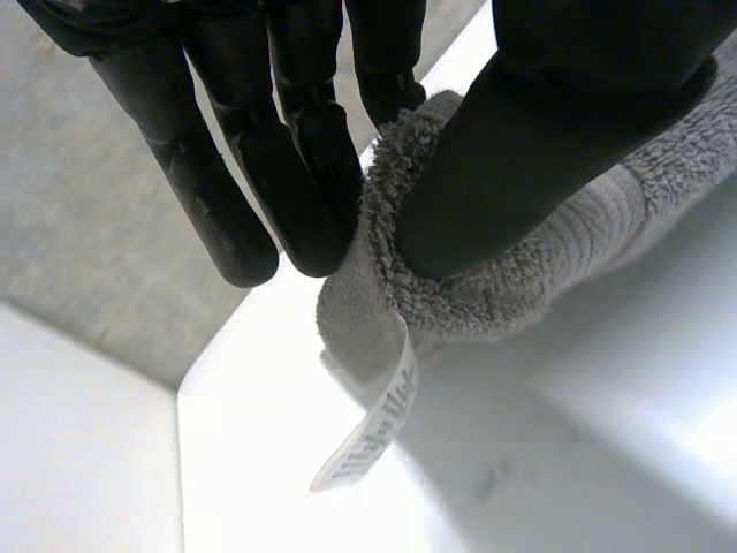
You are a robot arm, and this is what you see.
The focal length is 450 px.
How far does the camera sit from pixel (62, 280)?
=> 25.4 inches
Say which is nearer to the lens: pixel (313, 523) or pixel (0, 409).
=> pixel (313, 523)
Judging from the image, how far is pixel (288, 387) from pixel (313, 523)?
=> 6.7 inches
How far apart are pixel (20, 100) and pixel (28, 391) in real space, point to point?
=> 14.4 inches
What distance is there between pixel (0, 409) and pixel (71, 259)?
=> 9.9 inches
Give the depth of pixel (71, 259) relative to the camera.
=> 25.3 inches
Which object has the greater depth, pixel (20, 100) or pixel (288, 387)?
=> pixel (20, 100)
